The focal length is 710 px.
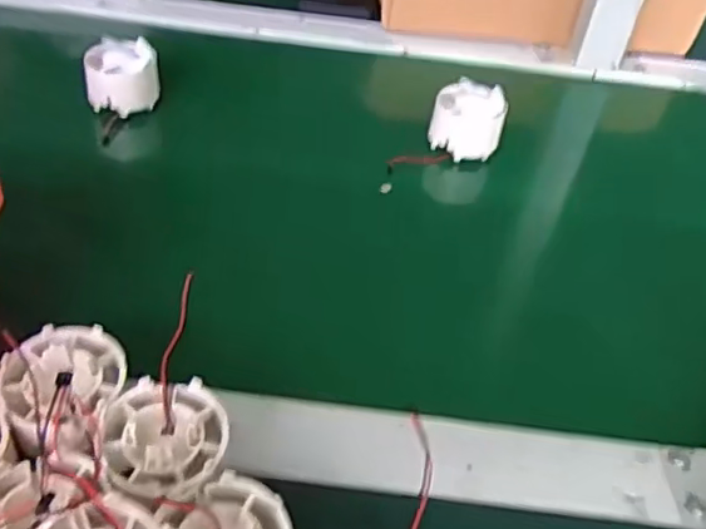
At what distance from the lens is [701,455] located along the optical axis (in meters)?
0.353

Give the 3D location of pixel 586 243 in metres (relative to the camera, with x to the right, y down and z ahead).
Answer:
(0.252, -0.023, 0.781)

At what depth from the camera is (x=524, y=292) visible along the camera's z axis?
840 mm

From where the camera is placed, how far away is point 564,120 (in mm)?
712

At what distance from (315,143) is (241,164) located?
91 millimetres

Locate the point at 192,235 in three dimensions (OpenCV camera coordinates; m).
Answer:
(-0.176, -0.033, 0.770)

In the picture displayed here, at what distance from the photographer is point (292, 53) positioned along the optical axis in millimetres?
744

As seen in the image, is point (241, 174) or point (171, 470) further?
point (241, 174)

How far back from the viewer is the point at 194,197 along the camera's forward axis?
2.481ft

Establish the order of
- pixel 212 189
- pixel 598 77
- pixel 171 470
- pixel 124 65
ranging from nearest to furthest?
pixel 171 470, pixel 124 65, pixel 598 77, pixel 212 189

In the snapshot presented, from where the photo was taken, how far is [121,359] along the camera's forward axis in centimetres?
31.6

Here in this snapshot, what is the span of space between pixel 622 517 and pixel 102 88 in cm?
43.3

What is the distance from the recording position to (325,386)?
35.31 inches

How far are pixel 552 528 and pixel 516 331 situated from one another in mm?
551

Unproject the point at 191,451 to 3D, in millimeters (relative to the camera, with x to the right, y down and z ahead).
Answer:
(-65, 74, 285)

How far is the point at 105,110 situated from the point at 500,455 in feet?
1.224

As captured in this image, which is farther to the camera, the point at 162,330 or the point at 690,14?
the point at 162,330

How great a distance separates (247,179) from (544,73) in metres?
0.331

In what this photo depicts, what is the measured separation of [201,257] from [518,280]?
1.195 ft

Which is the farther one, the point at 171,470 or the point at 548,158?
the point at 548,158

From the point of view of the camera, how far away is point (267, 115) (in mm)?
768

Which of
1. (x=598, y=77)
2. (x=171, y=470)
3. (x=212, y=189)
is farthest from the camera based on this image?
(x=212, y=189)

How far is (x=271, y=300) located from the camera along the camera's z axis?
851mm
